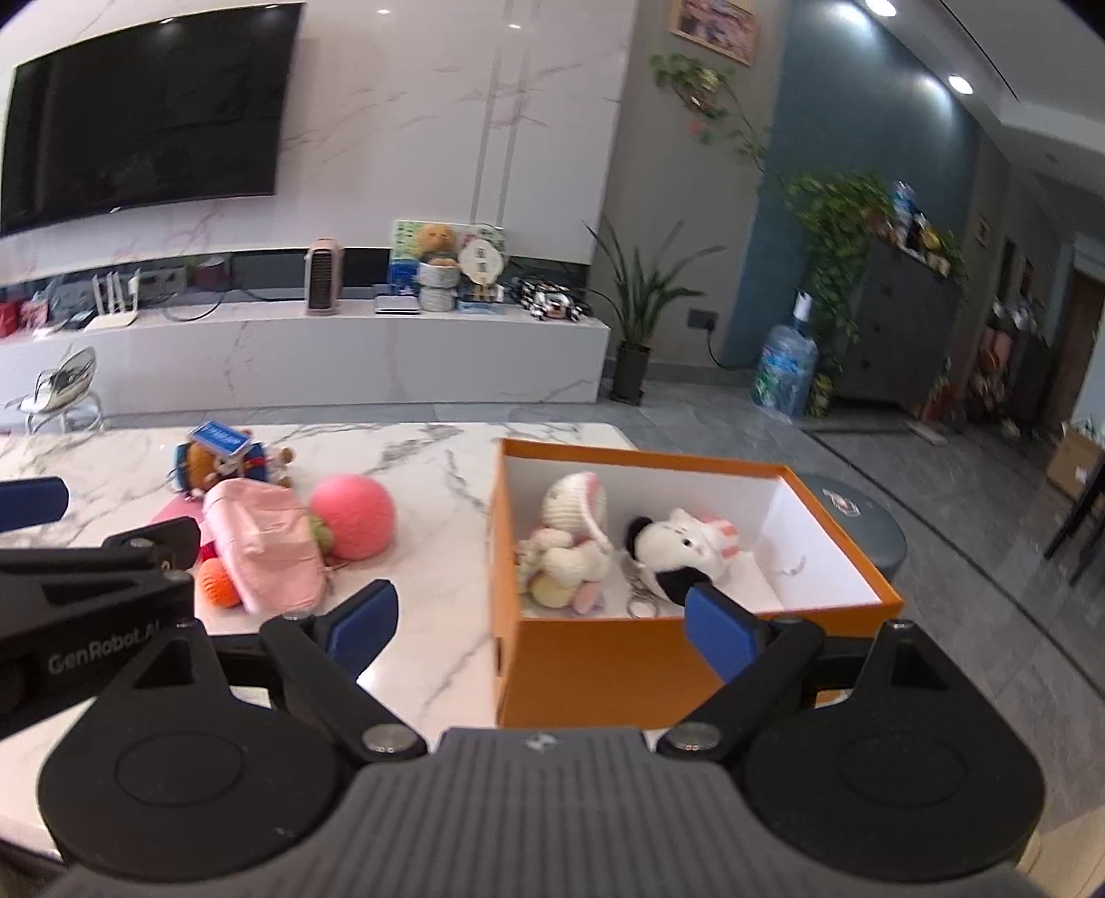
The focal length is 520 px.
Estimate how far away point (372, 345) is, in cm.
153.0
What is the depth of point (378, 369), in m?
1.58
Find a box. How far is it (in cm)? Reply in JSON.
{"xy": [608, 669], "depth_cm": 28.3}
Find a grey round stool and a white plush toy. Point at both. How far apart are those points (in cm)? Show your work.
Grey round stool: pixel (872, 528), depth ≈ 62.9 cm
White plush toy: pixel (565, 556), depth ≈ 38.4 cm
Gap in the image plane ≈ 45.3 cm
Depth gap = 62.9 - 38.4 = 24.5 cm
Total distance = √(gap in the image plane² + depth gap²) = √(45.3² + 24.5²) = 51.5 cm
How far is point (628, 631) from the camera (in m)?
0.27
